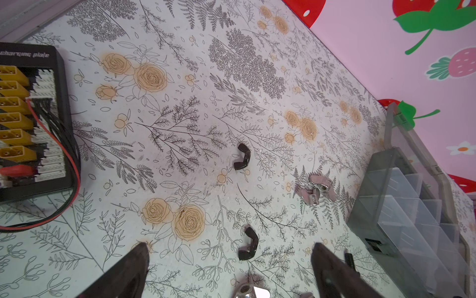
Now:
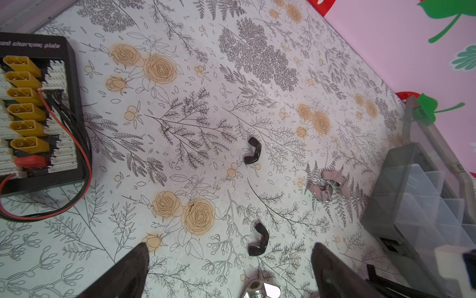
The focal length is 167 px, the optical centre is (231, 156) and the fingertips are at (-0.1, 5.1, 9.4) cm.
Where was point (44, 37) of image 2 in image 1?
[33, 46]
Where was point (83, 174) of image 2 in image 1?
[71, 183]
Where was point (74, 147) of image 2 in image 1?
[62, 156]
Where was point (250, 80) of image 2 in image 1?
[239, 88]
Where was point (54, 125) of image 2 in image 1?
[41, 133]
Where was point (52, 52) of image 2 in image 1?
[40, 61]
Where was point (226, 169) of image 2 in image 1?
[216, 175]
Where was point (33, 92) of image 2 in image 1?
[21, 100]
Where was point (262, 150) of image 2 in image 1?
[251, 156]
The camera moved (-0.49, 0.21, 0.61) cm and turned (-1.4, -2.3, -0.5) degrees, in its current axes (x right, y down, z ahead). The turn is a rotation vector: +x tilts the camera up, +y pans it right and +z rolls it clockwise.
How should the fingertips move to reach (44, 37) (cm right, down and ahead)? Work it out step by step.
Same point in image 1: (33, 46)
Lens distortion: small
With the camera's turn undone = (33, 46) rotated by (1.4, 2.3, 0.5) degrees = (46, 44)
Shift in y = 44 − 37 = 7 px, too small to triangulate
Depth by eye ≈ 16.5 cm
Right of the camera ≈ -18.4 cm
Down from the camera ≈ -11.0 cm
Offset = (right, down, depth) − fingertips = (-18.4, -11.0, 16.5) − (-0.1, 5.1, 9.4) = (-18.3, -16.1, 7.1) cm
Is that point where the fingertips would close? no
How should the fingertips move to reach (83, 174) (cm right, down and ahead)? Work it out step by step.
Same point in image 1: (71, 183)
Lens distortion: small
With the camera's turn undone = (71, 183) rotated by (1.4, 2.3, 0.5) degrees = (84, 177)
Shift in y = 177 − 174 = 3 px, too small to triangulate
Depth by eye ≈ 15.7 cm
Right of the camera = (x − centre x) × depth / focal length = (83 − 231) × 15.7 / 167 = -13.9 cm
Down from the camera = (y − centre y) × depth / focal length = (174 − 156) × 15.7 / 167 = 1.7 cm
Offset = (right, down, depth) − fingertips = (-13.9, 1.7, 15.7) − (-0.1, 5.1, 9.4) = (-13.8, -3.4, 6.3) cm
Is that point where the fingertips would close? no
